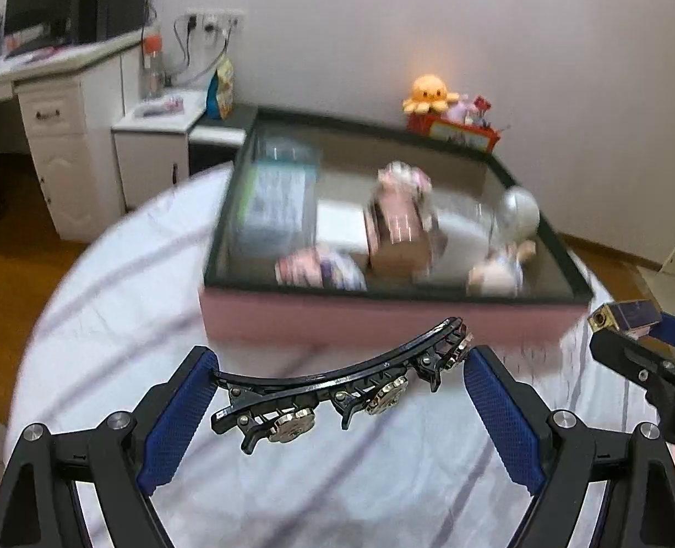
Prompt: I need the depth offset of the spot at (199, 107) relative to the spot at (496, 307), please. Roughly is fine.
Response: Approx. 86 cm

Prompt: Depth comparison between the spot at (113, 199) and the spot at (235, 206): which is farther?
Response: The spot at (113, 199)

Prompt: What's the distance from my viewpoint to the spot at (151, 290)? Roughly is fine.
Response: Approx. 21 cm

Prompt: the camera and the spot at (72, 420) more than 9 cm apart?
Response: Yes

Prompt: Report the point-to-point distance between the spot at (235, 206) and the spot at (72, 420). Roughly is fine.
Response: Approx. 18 cm

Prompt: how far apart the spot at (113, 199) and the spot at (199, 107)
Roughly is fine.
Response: Approx. 47 cm

